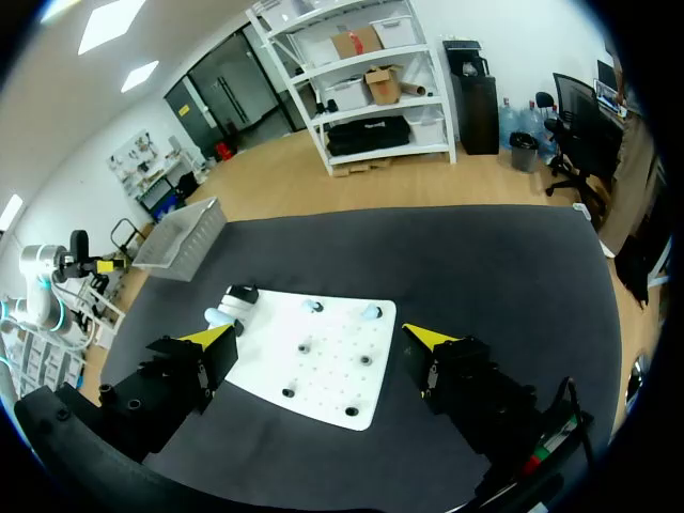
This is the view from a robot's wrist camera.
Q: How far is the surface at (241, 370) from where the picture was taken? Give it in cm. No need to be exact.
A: 27 centimetres
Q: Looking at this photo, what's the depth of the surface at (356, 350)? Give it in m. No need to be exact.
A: 0.24 metres
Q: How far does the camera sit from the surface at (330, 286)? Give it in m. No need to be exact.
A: 0.32 metres
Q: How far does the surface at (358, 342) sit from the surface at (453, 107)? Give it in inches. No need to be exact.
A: 85 inches
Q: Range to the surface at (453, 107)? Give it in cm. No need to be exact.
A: 149 centimetres
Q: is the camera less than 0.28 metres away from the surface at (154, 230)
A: no
